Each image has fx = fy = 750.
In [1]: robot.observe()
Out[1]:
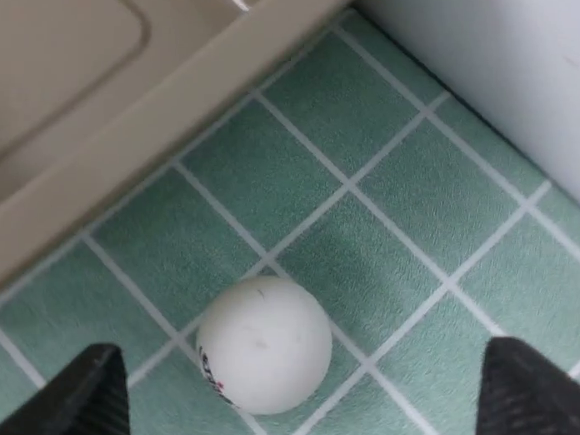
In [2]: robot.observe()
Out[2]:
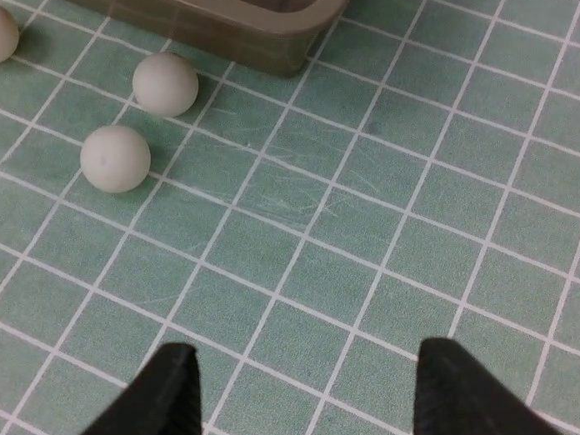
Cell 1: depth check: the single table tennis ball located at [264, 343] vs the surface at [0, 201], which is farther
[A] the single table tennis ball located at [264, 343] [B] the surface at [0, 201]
B
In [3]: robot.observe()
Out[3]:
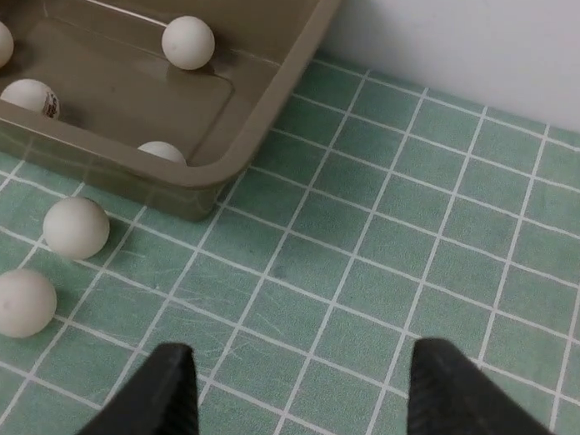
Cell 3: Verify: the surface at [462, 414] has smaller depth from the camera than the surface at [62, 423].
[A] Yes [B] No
A
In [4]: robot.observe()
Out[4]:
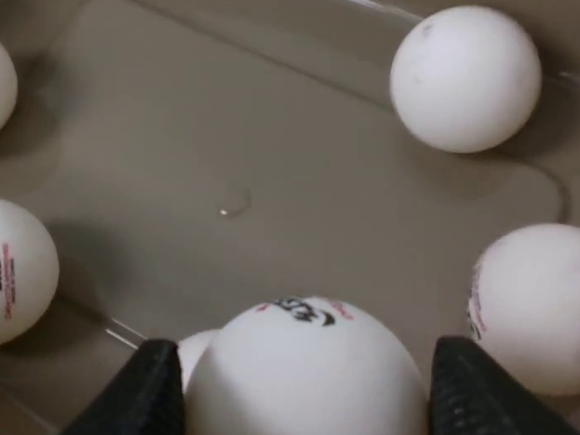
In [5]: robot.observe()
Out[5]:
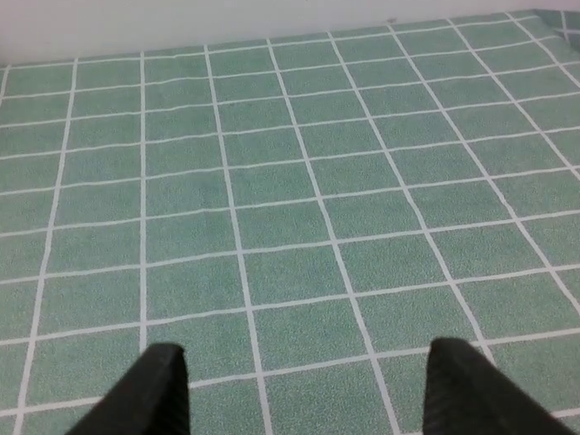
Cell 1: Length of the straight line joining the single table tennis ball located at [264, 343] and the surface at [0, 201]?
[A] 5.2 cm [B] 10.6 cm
B
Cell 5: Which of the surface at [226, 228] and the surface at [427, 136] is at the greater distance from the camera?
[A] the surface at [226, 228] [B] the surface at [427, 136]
B
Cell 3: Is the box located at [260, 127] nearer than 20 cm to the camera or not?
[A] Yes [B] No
B
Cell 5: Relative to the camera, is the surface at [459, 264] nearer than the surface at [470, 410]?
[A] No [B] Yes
A
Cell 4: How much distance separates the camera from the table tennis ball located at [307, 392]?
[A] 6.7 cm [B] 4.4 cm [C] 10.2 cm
C
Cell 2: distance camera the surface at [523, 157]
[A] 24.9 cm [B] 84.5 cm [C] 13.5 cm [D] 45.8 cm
D
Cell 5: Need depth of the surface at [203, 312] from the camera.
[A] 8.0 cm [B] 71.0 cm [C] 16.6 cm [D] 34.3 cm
D
